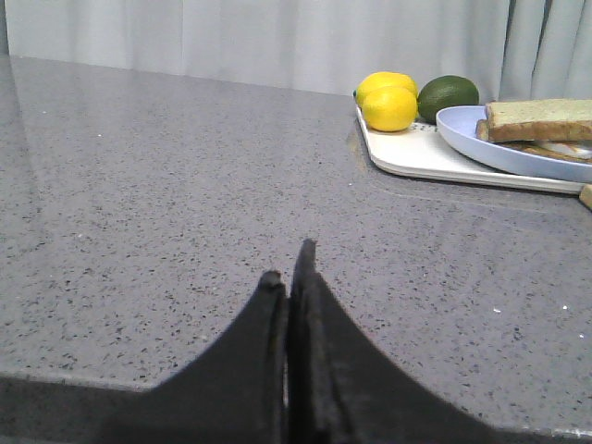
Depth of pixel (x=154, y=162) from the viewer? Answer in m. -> 0.410 metres.
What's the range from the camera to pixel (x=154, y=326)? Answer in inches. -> 8.7 inches.
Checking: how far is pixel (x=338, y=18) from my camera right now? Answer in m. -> 0.720 metres.
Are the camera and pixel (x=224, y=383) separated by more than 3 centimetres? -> Yep.
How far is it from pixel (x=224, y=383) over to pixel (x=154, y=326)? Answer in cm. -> 16.6 centimetres.
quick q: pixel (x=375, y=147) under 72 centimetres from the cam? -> Yep.
